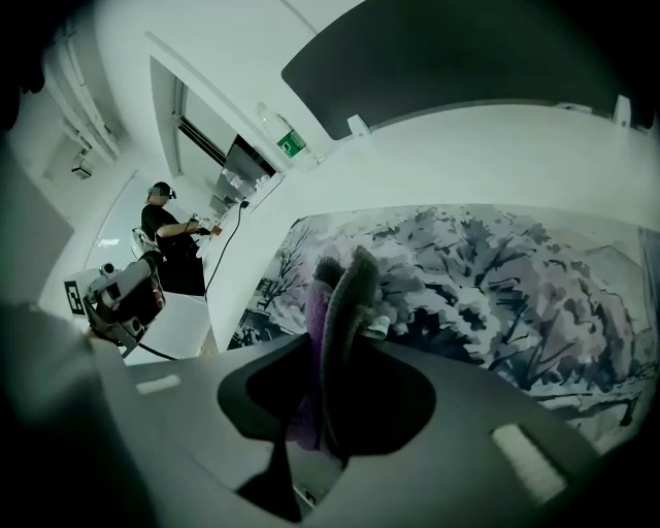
From the camera's point of view, which is nearer: pixel <329, 125> or pixel <395, 217>? Reply in plain English.
Pixel <395, 217> is closer.
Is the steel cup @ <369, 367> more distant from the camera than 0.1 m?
The camera can't see the steel cup from here.
Is the separation between the cloth @ <345, 293> and the camera under 0.05 m?
No
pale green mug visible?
No
Which of pixel <409, 223> or pixel <342, 133> is the shorter distance from the camera? Reply in plain English.
It's pixel <409, 223>.
